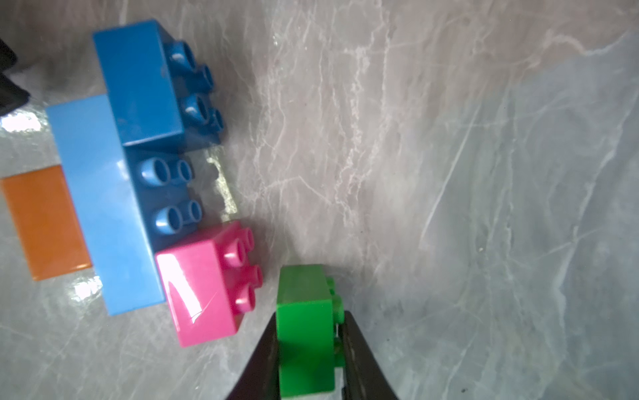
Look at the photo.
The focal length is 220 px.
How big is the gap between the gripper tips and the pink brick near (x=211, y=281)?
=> 4.6 centimetres
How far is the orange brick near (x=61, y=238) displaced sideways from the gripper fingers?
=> left by 8.1 centimetres
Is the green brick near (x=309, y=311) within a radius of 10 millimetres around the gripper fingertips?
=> no
